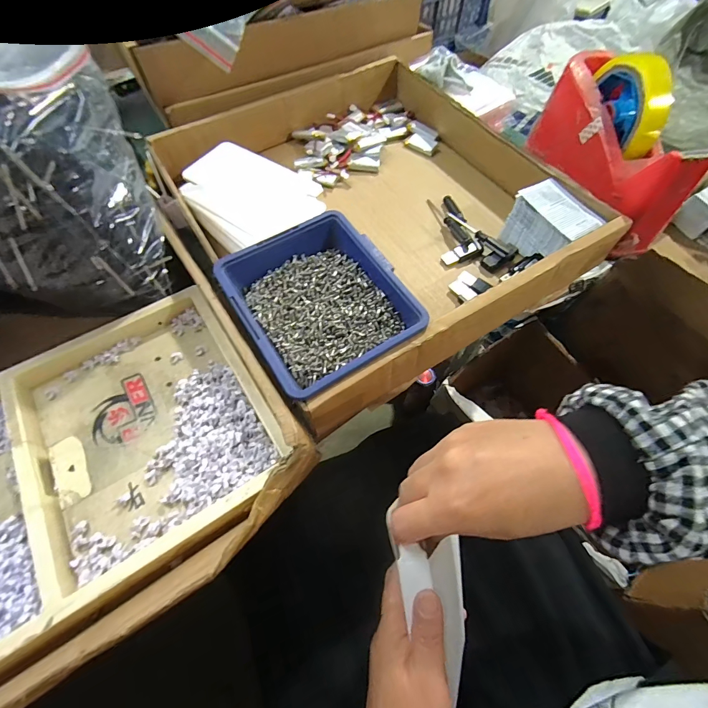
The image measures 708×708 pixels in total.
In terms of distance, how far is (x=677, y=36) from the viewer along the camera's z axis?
0.87 metres

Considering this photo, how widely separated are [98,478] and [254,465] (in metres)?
0.12

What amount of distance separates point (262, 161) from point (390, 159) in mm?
160

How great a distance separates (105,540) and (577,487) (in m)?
0.29

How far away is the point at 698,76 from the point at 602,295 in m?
0.69

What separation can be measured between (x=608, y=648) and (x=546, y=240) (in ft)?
1.23

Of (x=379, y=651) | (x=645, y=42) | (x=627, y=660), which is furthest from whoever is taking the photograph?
(x=645, y=42)

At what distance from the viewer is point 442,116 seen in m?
0.45

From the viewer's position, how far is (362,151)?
1.436ft

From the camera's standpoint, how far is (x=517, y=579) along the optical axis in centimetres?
33.9

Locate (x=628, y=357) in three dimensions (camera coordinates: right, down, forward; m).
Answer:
(0.563, 0.007, 0.731)

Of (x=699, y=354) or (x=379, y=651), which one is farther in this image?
(x=699, y=354)

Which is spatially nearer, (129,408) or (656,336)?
(129,408)

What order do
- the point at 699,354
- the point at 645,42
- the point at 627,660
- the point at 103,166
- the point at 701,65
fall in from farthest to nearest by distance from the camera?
the point at 645,42
the point at 701,65
the point at 699,354
the point at 627,660
the point at 103,166

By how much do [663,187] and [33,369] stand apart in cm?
54.7

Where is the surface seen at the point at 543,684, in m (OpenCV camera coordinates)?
(0.149, 0.260, 0.281)

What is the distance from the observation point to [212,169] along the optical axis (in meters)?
0.39

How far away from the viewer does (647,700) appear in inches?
7.25

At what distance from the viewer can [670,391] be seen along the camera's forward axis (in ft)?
2.26

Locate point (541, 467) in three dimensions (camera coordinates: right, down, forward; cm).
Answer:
(9.8, 5.9, 18.6)

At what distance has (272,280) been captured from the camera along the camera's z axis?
0.31m

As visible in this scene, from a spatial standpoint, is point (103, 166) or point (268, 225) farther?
point (268, 225)

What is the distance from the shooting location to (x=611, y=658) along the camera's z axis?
311 mm
